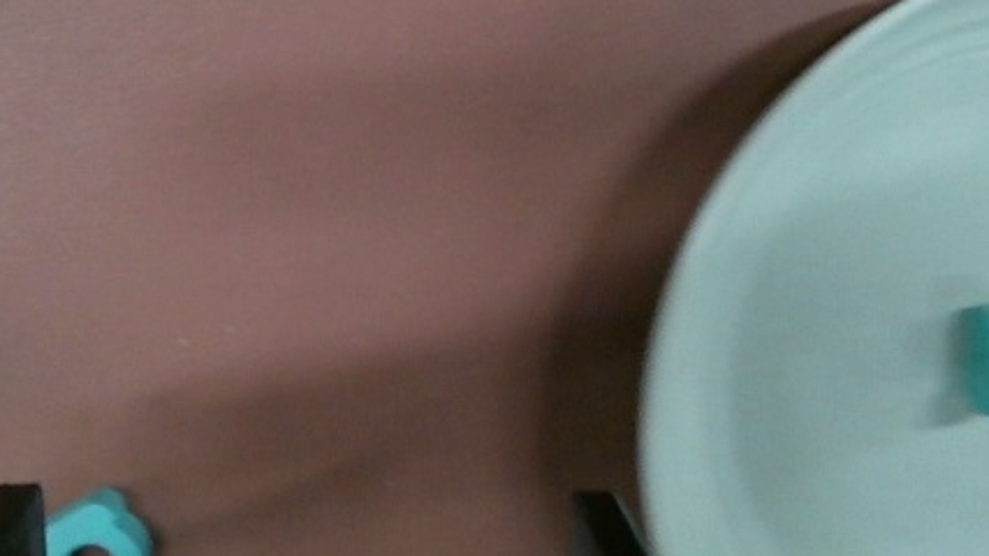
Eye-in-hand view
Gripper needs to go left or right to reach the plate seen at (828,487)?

right

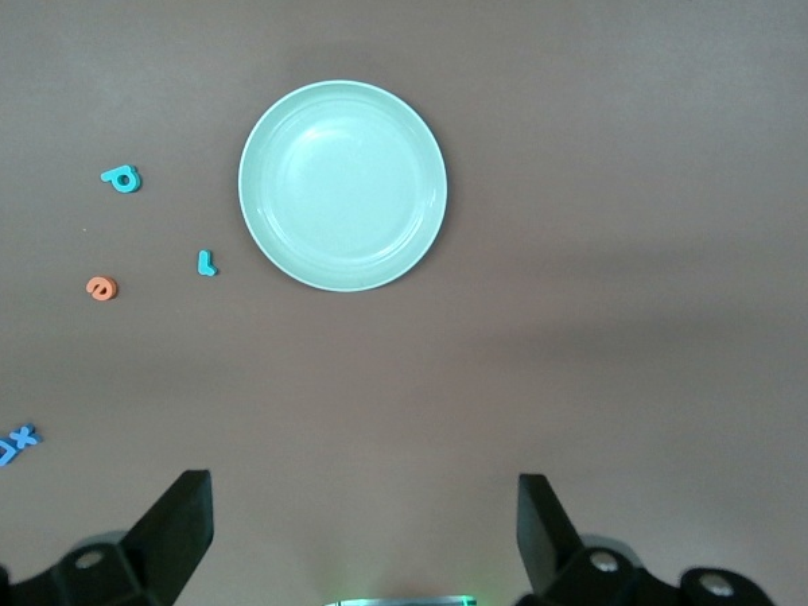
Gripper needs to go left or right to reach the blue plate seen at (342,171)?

left

